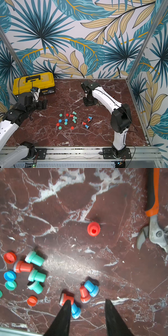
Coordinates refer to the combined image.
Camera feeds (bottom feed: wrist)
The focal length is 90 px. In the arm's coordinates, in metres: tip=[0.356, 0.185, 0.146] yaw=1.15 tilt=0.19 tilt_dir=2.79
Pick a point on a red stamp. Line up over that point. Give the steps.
Red stamp: at (93, 229)
Spot straight below the gripper: (89, 256)
Error right in the image: about 0.007 m
Error up in the image: about 0.062 m
Image right, in the arm's axes = (cos(yaw), sin(yaw)) = (cos(1.15), sin(1.15)) = (0.408, 0.913)
Image up, in the arm's axes = (-sin(yaw), cos(yaw)) = (-0.913, 0.408)
Move = error right * image right + error up * image up = 0.007 * (0.408, 0.913) + 0.062 * (-0.913, 0.408) = (-0.054, 0.032) m
Target = tip + move = (0.356, 0.185) + (-0.054, 0.032) = (0.302, 0.217) m
Length of the move = sqrt((-0.054)^2 + 0.032^2) = 0.063 m
Lined up before the move (within 0.02 m)? 0.063 >= 0.02, so no
